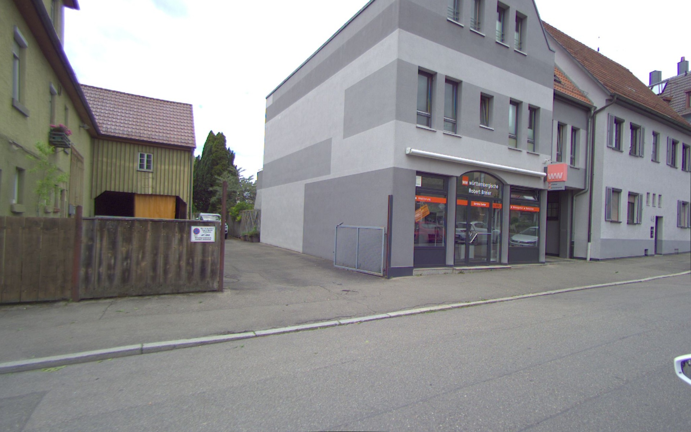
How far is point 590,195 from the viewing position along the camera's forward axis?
15646 millimetres

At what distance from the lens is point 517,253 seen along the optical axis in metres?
13.0

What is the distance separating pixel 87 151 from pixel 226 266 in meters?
14.8

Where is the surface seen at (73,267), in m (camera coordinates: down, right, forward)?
(0.81, -4.72, 6.10)

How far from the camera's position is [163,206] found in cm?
2170

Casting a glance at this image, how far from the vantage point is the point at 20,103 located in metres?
7.66

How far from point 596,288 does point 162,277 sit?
9.95 m

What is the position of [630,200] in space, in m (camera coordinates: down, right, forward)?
(-0.84, 13.76, 17.25)

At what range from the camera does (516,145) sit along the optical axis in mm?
12717

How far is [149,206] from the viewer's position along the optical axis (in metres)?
21.3

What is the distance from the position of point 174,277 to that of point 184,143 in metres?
17.2

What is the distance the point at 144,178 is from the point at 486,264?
63.8 feet

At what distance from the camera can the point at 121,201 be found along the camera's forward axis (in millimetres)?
28693

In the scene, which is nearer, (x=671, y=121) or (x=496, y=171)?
(x=496, y=171)

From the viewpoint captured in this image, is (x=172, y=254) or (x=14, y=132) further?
(x=14, y=132)

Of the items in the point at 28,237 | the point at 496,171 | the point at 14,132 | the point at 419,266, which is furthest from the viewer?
the point at 496,171

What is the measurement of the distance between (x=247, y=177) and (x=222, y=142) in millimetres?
5516

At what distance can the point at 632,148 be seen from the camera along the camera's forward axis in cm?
1726

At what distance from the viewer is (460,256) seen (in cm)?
1362

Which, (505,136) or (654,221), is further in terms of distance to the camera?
(654,221)

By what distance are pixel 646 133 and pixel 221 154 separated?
2855 cm

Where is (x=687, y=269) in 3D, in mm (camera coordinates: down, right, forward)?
(1779, 12259, 12781)

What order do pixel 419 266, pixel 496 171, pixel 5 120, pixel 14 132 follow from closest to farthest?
pixel 5 120 → pixel 14 132 → pixel 419 266 → pixel 496 171
